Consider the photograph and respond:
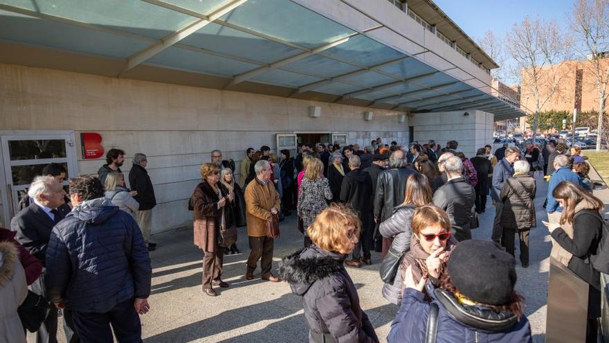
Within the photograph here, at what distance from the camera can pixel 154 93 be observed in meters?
6.57

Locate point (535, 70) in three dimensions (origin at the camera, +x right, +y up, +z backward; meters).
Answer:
(20.17, 8.83, -27.22)

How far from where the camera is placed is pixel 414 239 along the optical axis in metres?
2.41

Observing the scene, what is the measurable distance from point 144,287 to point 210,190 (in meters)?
1.71

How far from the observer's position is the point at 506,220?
4.75 metres

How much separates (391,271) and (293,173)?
232 inches

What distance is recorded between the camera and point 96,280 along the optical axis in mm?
2273

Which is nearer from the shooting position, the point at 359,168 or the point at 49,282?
the point at 49,282

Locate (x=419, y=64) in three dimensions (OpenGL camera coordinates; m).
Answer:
(2.74, 2.55, -7.44)

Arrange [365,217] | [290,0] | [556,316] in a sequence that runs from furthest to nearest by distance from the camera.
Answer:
[365,217], [290,0], [556,316]

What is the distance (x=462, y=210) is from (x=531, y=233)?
4.28 meters

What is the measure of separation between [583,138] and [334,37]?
45227 mm

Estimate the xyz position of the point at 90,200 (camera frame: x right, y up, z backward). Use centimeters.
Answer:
(-163, -22, -238)

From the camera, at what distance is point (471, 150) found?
16266 mm

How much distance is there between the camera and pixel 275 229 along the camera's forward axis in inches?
166

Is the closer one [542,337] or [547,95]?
[542,337]

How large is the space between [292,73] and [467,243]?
22.2ft

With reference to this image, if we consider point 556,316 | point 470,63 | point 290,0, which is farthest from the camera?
point 470,63

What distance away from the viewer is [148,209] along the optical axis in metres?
5.86

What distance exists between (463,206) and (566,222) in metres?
0.91

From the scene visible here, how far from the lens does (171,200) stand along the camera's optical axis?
7031 millimetres

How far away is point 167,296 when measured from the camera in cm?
410
